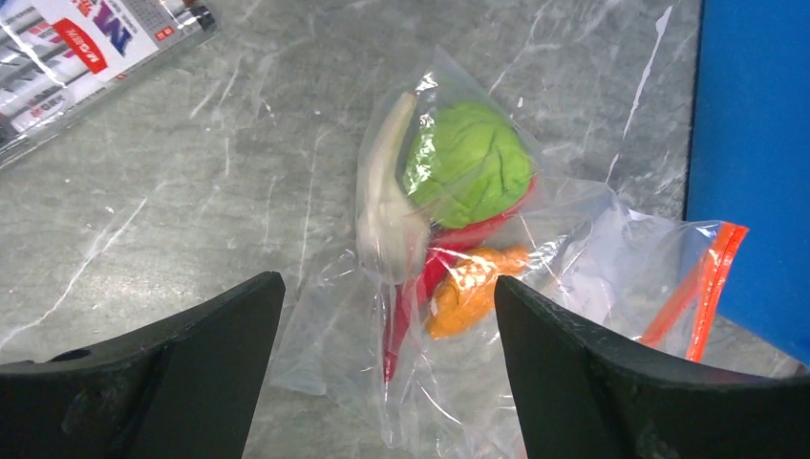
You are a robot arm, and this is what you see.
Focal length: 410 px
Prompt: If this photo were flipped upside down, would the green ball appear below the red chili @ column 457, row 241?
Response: yes

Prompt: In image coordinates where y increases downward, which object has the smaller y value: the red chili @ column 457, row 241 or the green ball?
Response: the green ball

